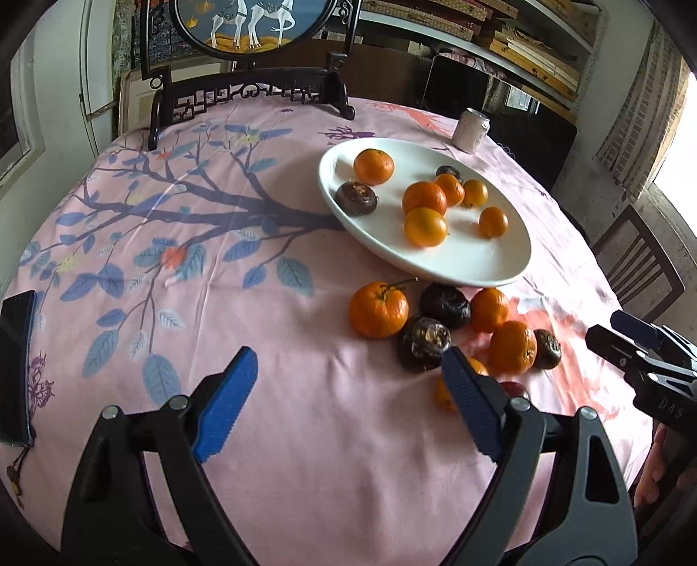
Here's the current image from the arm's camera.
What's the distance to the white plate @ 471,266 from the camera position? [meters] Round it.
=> 0.25 m
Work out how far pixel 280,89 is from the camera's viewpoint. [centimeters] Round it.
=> 42 cm
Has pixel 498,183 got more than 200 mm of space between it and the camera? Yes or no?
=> Yes
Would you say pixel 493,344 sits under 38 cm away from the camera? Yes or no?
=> Yes
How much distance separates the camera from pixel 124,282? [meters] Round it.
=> 0.17 m
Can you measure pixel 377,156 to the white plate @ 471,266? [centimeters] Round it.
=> 15 cm
